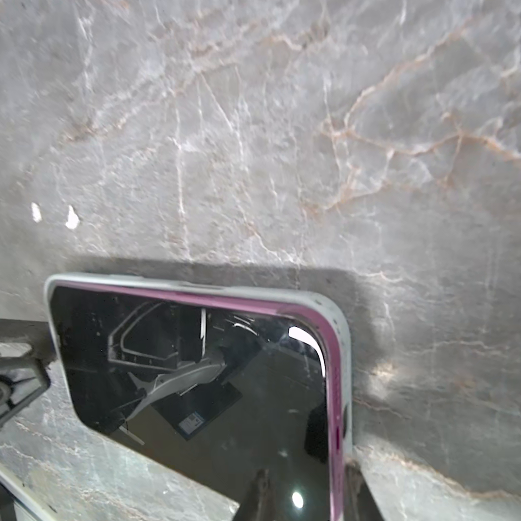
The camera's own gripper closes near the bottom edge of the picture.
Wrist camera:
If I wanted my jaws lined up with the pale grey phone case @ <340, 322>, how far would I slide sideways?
right 1.2 cm
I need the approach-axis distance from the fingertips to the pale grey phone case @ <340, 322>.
~2.7 cm
